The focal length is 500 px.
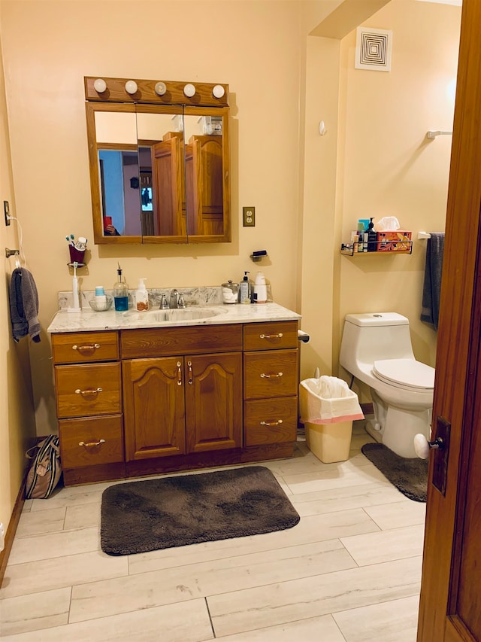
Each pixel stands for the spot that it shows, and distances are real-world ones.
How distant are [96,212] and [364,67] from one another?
6.02 feet

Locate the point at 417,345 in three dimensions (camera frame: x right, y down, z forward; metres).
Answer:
(1.24, 0.17, 3.49)

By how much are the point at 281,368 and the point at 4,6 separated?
2.36m

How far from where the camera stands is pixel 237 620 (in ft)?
5.73

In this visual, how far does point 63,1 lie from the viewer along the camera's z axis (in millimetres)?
2609

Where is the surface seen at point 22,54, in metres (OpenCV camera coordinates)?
(-1.14, -1.39, 2.61)

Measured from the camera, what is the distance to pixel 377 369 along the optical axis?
9.62ft

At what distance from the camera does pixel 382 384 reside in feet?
9.40

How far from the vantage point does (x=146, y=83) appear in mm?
2684

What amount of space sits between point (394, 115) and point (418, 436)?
267 cm

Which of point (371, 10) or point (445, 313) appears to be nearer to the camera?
point (445, 313)

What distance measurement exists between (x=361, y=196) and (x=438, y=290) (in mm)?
813

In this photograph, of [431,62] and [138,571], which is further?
[431,62]

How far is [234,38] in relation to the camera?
2.86m

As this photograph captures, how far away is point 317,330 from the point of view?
318cm

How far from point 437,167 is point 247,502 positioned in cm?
242

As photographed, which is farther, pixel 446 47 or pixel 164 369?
pixel 446 47

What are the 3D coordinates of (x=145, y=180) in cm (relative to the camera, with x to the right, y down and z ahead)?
(-53, -78, 276)

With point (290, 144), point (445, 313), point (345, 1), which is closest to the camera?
point (445, 313)

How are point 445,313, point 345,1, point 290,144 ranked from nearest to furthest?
point 445,313 → point 345,1 → point 290,144

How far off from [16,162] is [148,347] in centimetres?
125

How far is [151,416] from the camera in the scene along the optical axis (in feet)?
8.49

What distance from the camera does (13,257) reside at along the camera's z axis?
2.62 meters
